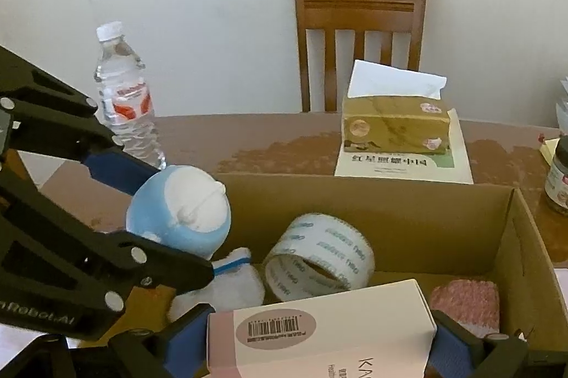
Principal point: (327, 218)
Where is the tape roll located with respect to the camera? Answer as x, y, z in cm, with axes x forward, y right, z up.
[29.5, 0.1, -2.8]
